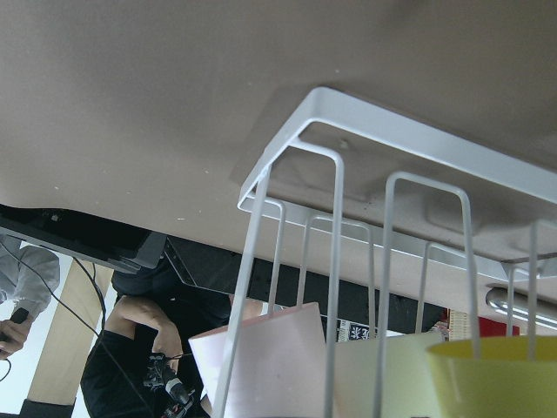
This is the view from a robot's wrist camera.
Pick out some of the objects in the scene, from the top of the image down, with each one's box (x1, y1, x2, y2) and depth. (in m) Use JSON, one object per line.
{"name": "white wire rack", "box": [213, 87, 557, 418], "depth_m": 0.146}
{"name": "black monitor", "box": [0, 205, 166, 273], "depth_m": 0.455}

